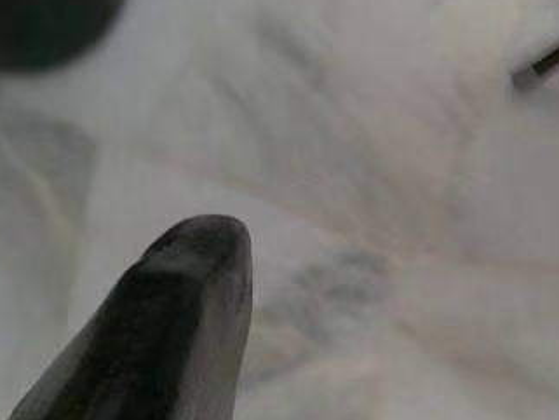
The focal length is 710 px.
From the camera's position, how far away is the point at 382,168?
0.69 metres

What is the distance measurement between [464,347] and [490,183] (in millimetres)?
161

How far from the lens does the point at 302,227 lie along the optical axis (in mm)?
689

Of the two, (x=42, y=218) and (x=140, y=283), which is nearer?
(x=140, y=283)

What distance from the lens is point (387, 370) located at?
2.151 feet

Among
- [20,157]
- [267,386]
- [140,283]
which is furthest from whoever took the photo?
[20,157]

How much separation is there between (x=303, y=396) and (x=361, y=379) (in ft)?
0.18

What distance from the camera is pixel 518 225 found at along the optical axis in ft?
2.21

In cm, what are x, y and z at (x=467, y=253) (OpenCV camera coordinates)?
(18.0, 4.2, 67.2)

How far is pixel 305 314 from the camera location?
67.1 cm

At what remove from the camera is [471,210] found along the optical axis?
681 mm

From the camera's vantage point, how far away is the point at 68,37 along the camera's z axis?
0.75m

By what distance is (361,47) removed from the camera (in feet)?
2.38

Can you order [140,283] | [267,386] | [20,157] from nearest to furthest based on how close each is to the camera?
[140,283]
[267,386]
[20,157]

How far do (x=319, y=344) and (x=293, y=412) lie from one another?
0.07 meters

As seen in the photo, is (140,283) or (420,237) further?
(420,237)

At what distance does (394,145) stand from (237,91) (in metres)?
0.17

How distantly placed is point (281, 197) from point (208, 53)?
17.6 cm

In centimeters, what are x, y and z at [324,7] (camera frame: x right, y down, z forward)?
(4.7, -21.3, 73.9)

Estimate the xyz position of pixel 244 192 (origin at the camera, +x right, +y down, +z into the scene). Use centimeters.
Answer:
(-3.5, -1.7, 70.4)

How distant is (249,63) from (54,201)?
248 millimetres

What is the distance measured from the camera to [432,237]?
67.7 centimetres

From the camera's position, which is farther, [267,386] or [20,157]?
[20,157]
